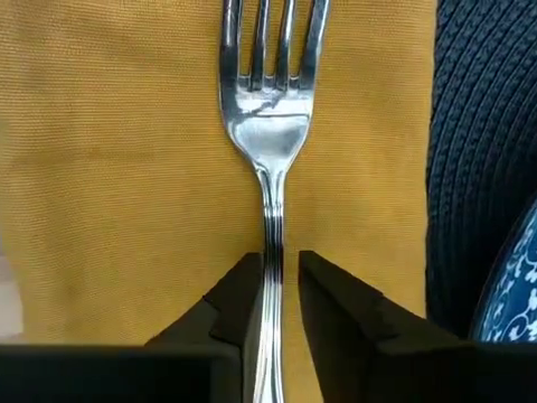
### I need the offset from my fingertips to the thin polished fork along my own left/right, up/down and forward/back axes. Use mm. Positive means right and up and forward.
-5, +48, +8

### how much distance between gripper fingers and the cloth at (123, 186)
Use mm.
52

